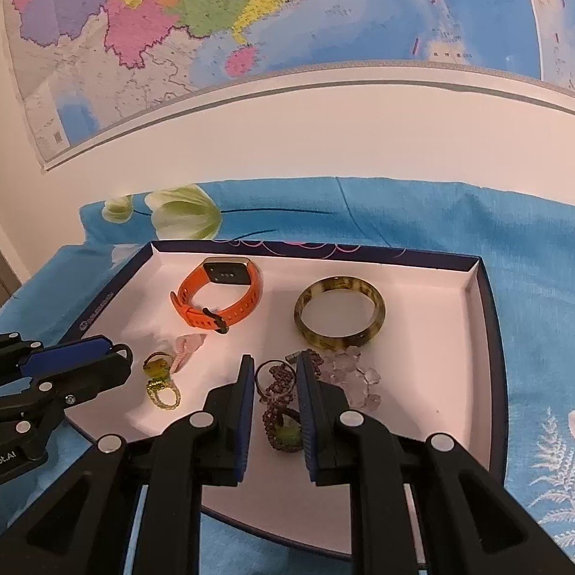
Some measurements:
Operator: To get to the map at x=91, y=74, what vertical direction in the photo does the orange watch need to move in?
Robot: up
Operator: To bring the orange watch to the tray at x=437, y=356, is the motion to the right or to the left in the image?
Robot: right
Operator: I'm trying to figure out the layout here. Is the map on the left or the right of the tray at x=437, y=356 in the photo?
Robot: left
Operator: Along the camera's depth axis, is the orange watch farther or closer than the tray at x=437, y=356?
Robot: farther
